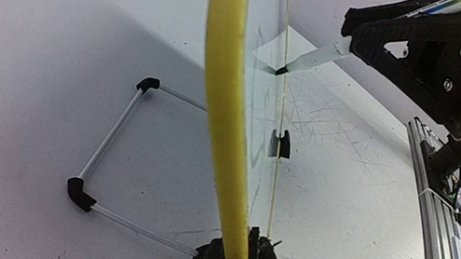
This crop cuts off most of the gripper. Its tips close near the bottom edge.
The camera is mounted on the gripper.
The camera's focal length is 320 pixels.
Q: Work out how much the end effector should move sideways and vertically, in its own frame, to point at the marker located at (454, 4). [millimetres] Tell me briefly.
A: You'd move 123 millimetres right and 65 millimetres up.
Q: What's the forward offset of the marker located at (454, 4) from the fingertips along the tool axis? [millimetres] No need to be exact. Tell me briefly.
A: Close to 97 millimetres.
